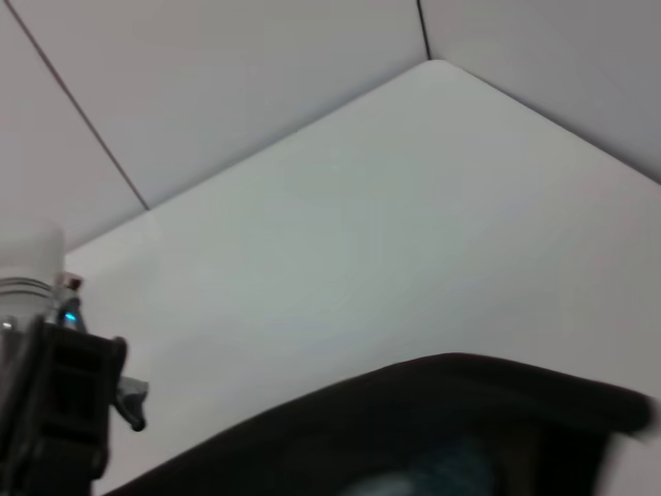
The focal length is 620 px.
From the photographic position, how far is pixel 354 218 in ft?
2.049

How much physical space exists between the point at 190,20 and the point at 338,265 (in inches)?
11.95

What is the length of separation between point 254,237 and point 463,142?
241 mm

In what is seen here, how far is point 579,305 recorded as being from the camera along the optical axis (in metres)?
0.481

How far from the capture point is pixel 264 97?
738mm

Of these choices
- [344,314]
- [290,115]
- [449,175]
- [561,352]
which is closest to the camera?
[561,352]

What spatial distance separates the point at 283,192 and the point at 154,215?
16.0 cm

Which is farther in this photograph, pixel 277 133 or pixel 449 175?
pixel 277 133

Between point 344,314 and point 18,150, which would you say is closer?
point 344,314

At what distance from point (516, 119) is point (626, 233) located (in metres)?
0.196

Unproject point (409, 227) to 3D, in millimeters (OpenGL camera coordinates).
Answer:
(68, 20, -593)

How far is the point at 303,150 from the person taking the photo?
0.736 metres

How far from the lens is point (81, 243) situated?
73.7 cm

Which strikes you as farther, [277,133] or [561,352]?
[277,133]

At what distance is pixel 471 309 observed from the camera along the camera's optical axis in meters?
0.507

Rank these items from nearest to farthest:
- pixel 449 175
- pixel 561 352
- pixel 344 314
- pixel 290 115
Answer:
pixel 561 352, pixel 344 314, pixel 449 175, pixel 290 115

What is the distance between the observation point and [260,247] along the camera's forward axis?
25.04 inches

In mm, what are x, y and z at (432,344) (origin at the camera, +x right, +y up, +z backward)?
(75, -75, -495)

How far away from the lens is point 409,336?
1.660 ft

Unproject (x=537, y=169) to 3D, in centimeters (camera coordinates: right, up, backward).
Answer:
(19.0, 7.5, -59.8)

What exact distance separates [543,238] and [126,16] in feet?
1.489

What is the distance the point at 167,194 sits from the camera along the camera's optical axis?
29.63 inches

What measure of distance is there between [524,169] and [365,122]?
0.700 ft
